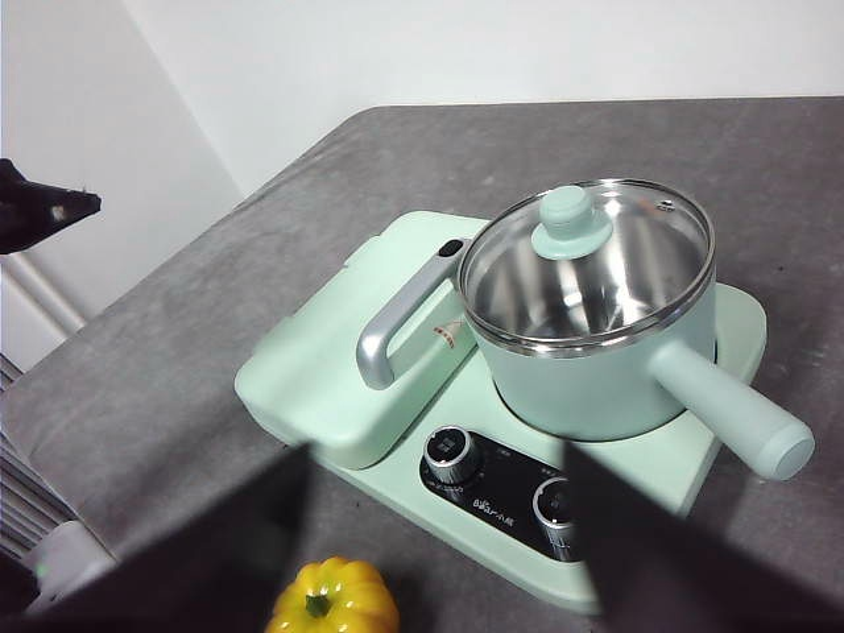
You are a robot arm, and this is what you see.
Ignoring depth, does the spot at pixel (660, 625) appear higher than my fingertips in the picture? No.
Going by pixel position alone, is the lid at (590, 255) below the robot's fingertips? No.
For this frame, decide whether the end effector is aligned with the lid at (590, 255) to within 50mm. No.
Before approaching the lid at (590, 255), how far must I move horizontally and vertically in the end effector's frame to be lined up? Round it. 4in to the right, 1in down.
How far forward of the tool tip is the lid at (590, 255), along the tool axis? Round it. Around 10in.
